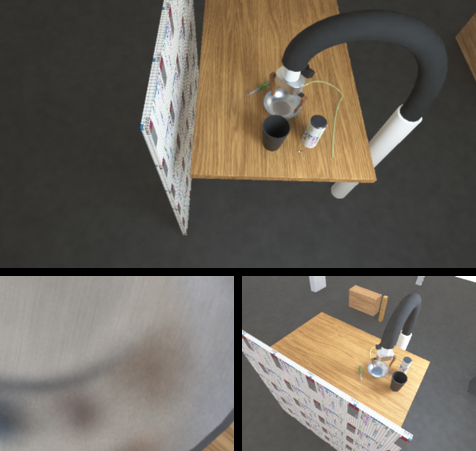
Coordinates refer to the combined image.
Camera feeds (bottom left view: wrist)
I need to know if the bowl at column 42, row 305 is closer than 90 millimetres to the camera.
no
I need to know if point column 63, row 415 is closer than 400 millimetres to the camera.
yes
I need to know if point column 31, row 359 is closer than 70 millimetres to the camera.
no
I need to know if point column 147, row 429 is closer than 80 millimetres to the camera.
no
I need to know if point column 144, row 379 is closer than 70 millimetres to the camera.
no
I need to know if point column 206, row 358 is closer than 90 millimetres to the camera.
no
